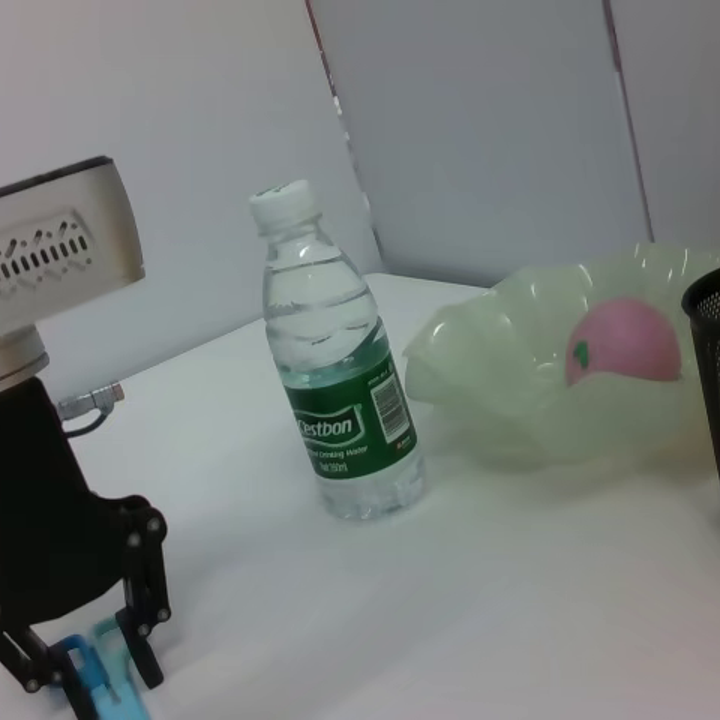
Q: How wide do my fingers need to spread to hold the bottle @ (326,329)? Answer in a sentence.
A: From the image, the width of the bottle @ (326,329) is estimated at 57 mm.
